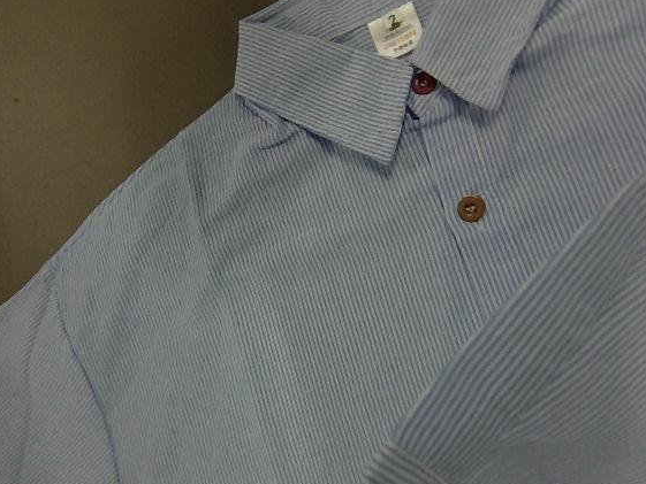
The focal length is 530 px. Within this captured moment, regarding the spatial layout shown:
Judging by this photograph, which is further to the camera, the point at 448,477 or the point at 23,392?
the point at 23,392

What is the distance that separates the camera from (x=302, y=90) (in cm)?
30.0

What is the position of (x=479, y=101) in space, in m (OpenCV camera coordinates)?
(0.076, -0.068, 0.263)

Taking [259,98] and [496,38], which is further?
[259,98]

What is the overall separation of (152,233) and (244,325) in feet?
0.281

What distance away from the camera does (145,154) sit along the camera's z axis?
34.3 centimetres

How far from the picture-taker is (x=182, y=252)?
0.326m

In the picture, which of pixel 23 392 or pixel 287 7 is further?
pixel 23 392

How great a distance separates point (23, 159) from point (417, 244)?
11.37 inches

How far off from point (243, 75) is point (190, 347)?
16.5 cm

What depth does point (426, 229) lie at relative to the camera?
27.6cm

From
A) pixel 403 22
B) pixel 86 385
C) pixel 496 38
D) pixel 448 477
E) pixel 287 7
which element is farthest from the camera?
pixel 86 385

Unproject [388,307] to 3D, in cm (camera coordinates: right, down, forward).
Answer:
(3.4, 3.4, 28.0)

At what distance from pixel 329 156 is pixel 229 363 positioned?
0.438 feet

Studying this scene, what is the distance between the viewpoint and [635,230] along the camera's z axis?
214 millimetres

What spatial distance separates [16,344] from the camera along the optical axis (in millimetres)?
367

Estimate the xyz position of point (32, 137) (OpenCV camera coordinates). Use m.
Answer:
(-0.207, -0.075, 0.376)

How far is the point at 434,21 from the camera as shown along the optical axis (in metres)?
0.274

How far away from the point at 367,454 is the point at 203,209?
16.7cm

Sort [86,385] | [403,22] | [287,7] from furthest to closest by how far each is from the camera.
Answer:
[86,385], [287,7], [403,22]

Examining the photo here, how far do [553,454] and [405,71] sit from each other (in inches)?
7.73

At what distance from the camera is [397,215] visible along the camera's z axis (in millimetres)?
280

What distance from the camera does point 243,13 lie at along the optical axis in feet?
1.063
